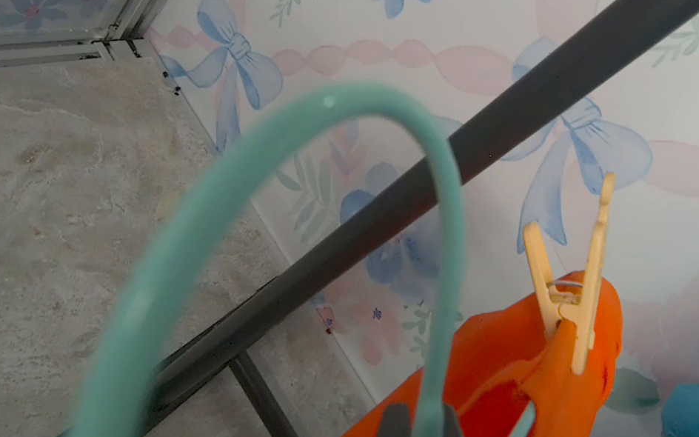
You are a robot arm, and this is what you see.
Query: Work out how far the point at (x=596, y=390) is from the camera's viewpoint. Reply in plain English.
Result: From the viewpoint of this photo, the point at (x=596, y=390) is 19.1 cm away.
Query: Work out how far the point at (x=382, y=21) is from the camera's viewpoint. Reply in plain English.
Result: From the viewpoint of this photo, the point at (x=382, y=21) is 47.3 cm away.
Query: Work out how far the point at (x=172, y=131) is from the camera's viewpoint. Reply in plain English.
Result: From the viewpoint of this photo, the point at (x=172, y=131) is 59.9 cm away.
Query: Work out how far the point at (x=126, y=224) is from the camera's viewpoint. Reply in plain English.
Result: From the viewpoint of this photo, the point at (x=126, y=224) is 52.1 cm away.
